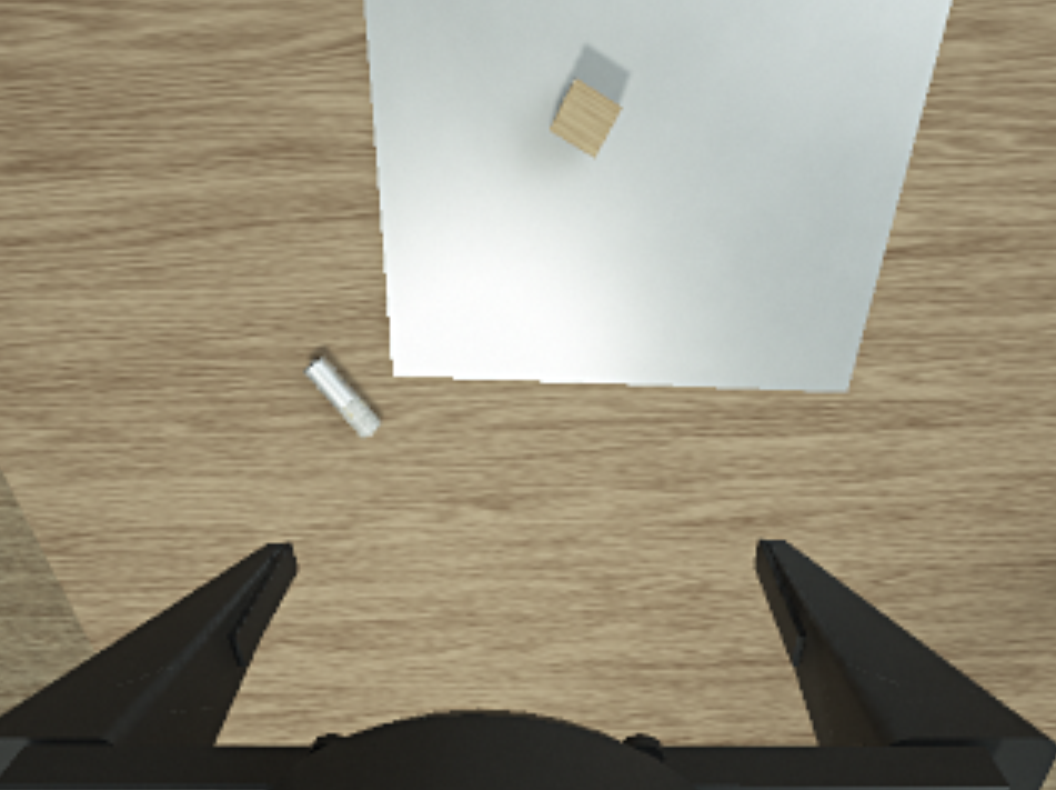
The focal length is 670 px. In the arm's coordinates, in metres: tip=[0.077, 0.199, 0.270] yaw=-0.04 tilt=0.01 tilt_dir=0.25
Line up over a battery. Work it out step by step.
Battery: pixel (341, 395)
Going straight down, the gripper lands at: (544, 262)
Error right in the picture ≈ -0.115 m
Error up in the picture ≈ -0.069 m
Picture right, in the arm's axes = (cos(yaw), sin(yaw)) = (cos(-0.04), sin(-0.04)) = (0.999, -0.040)
Picture up, in the arm's axes = (-sin(yaw), cos(yaw)) = (0.040, 0.999)
Move = error right * picture right + error up * picture up = -0.115 * (0.999, -0.040) + (-0.069) * (0.040, 0.999) = (-0.118, -0.064) m
Target = tip + move = (0.077, 0.199) + (-0.118, -0.064) = (-0.041, 0.135) m
Length of the move = sqrt((-0.118)^2 + (-0.064)^2) = 0.134 m
Lined up to begin with (within 0.02 m)? 0.134 >= 0.02, so no
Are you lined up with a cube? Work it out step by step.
Cube: pixel (584, 118)
Going straight down, the gripper lands at: (544, 262)
Error right in the picture ≈ 0.020 m
Error up in the picture ≈ 0.069 m
Picture right, in the arm's axes = (cos(yaw), sin(yaw)) = (cos(-0.04), sin(-0.04)) = (0.999, -0.040)
Picture up, in the arm's axes = (-sin(yaw), cos(yaw)) = (0.040, 0.999)
Move = error right * picture right + error up * picture up = 0.020 * (0.999, -0.040) + 0.069 * (0.040, 0.999) = (0.023, 0.068) m
Target = tip + move = (0.077, 0.199) + (0.023, 0.068) = (0.100, 0.267) m
Length of the move = sqrt(0.023^2 + 0.068^2) = 0.072 m
Lined up (within 0.02 m)? 0.072 >= 0.02, so no
